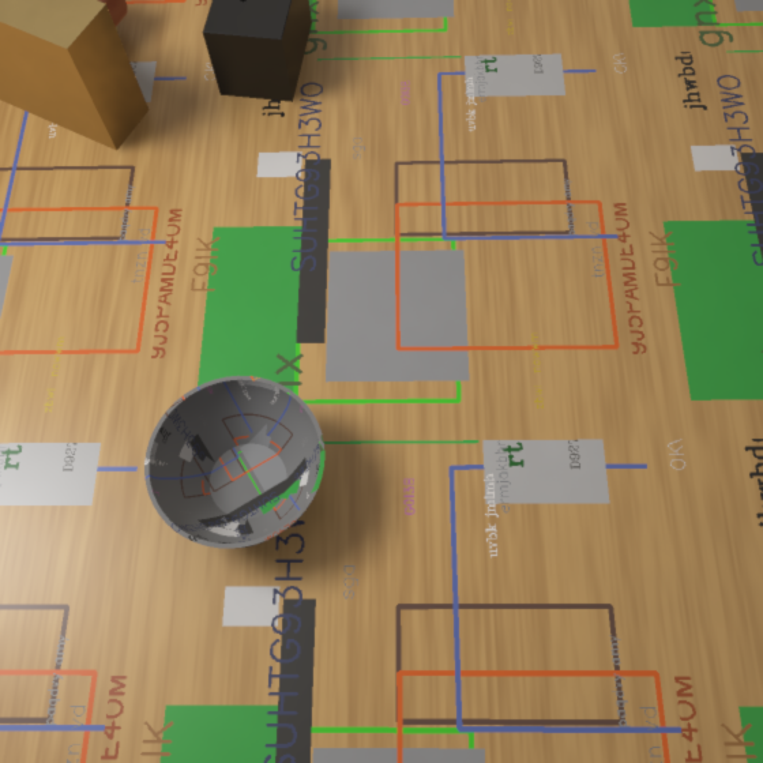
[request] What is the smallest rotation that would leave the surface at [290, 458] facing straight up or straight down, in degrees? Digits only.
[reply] 51
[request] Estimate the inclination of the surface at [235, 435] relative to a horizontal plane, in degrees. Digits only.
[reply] 51
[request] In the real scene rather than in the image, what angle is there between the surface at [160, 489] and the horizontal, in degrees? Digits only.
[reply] 71
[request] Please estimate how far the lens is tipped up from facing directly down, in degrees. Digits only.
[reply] 23
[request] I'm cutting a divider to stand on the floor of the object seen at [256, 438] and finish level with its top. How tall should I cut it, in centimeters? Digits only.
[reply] 3.6
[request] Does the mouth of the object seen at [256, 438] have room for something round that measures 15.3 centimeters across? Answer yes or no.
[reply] No
